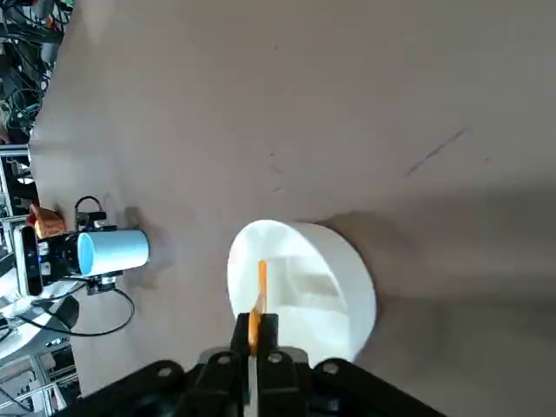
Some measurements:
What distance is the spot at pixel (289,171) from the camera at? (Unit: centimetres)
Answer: 26.5 cm.
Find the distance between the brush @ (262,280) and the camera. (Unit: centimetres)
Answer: I'd say 16.8 cm.
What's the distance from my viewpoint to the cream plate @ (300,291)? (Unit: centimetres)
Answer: Looks like 26.9 cm.
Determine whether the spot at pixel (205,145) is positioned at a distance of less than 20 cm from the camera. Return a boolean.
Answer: false
